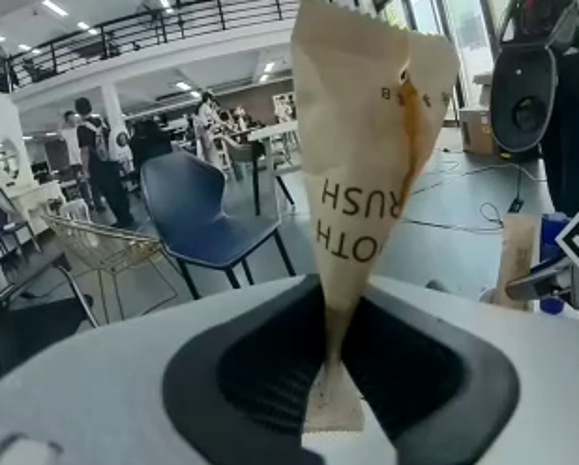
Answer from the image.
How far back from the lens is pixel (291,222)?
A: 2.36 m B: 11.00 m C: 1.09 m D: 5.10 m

A

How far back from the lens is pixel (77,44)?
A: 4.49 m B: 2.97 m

A

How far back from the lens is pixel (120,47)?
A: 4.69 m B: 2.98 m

A

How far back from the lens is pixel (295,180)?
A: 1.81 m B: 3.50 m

B

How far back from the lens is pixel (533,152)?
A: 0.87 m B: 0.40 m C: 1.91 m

C

